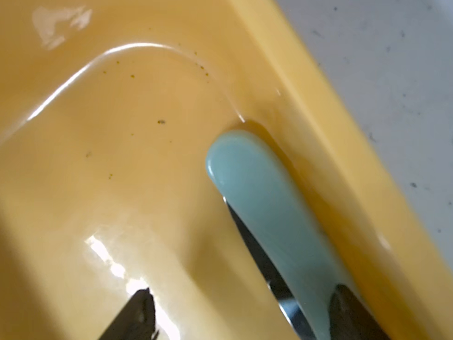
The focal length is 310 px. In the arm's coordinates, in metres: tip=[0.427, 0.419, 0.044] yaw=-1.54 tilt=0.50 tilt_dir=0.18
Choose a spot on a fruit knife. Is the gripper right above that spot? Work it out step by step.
Fruit knife: at (270, 213)
Going straight down, the gripper lands at: (243, 282)
Gap right in the picture: about 0.010 m
Gap up in the picture: about 0.026 m
Picture right, in the arm's axes = (cos(yaw), sin(yaw)) = (cos(-1.54), sin(-1.54)) = (0.031, -1.000)
Picture up, in the arm's axes = (-sin(yaw), cos(yaw)) = (1.000, 0.031)
Move = gap right * picture right + gap up * picture up = 0.010 * (0.031, -1.000) + 0.026 * (1.000, 0.031) = (0.026, -0.009) m
Target = tip + move = (0.427, 0.419) + (0.026, -0.009) = (0.453, 0.410) m
Length of the move = sqrt(0.026^2 + (-0.009)^2) = 0.028 m
Lined up (within 0.02 m)? 0.028 >= 0.02, so no
